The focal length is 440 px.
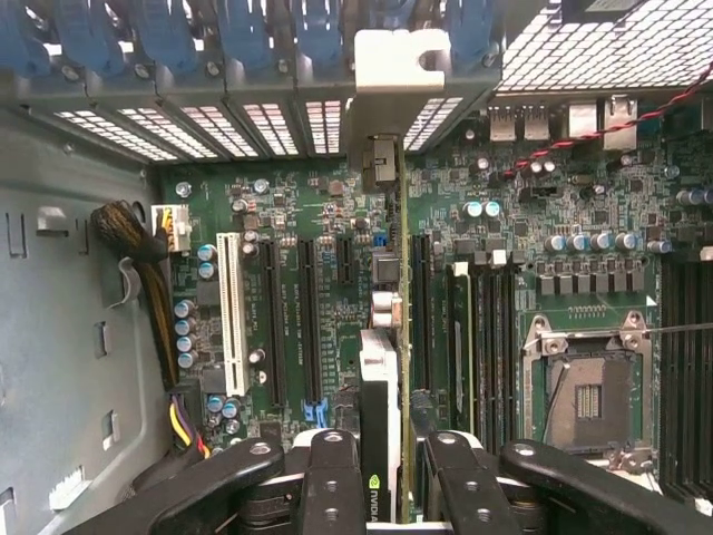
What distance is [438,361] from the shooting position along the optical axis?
0.246 metres

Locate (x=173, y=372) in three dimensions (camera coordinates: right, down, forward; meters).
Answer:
(-0.098, 0.054, 0.236)

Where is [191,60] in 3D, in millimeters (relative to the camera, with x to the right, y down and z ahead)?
(-46, -59, 122)

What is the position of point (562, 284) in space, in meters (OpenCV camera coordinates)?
(0.114, 0.006, 0.240)

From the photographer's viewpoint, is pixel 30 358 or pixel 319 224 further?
pixel 319 224

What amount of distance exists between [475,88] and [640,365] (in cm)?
20.5

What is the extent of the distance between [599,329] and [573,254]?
4.6 cm

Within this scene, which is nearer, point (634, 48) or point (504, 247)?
point (634, 48)

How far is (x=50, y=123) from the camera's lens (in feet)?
0.469

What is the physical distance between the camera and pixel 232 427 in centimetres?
24.3

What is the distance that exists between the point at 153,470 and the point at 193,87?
0.153 meters

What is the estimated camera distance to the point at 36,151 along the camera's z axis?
0.478 ft

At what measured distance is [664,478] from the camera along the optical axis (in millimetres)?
255

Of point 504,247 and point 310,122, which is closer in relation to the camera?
point 310,122

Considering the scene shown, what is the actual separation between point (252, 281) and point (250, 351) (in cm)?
3.9

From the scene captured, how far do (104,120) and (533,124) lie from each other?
19.5cm

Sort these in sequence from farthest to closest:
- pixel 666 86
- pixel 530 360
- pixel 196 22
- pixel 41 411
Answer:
1. pixel 530 360
2. pixel 666 86
3. pixel 41 411
4. pixel 196 22

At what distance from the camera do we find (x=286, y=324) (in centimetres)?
24.2

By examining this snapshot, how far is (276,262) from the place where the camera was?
23.7 centimetres

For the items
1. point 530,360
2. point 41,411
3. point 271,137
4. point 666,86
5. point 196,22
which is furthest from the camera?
point 530,360

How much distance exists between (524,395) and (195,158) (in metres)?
0.221

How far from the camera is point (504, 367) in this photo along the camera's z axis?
0.246 metres

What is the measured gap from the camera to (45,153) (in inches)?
5.91
